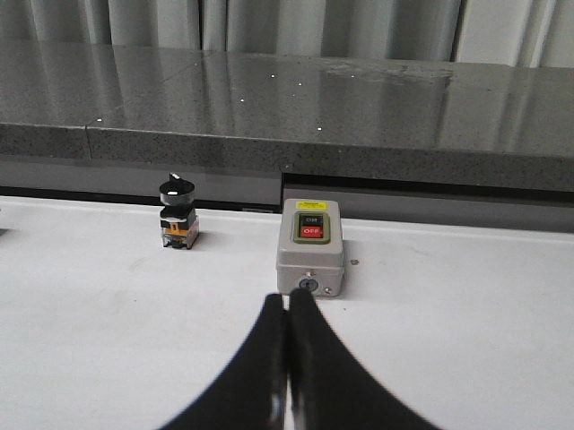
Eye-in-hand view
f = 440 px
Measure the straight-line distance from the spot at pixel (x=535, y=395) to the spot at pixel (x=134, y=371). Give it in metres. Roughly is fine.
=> Best guess: 0.28 metres.
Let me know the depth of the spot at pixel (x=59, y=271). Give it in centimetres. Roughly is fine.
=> Around 42 centimetres.
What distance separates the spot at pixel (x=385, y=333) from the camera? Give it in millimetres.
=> Somewhere near 361 millimetres.
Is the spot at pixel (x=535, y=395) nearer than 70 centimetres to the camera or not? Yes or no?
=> yes
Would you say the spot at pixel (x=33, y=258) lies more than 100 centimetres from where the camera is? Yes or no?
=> no
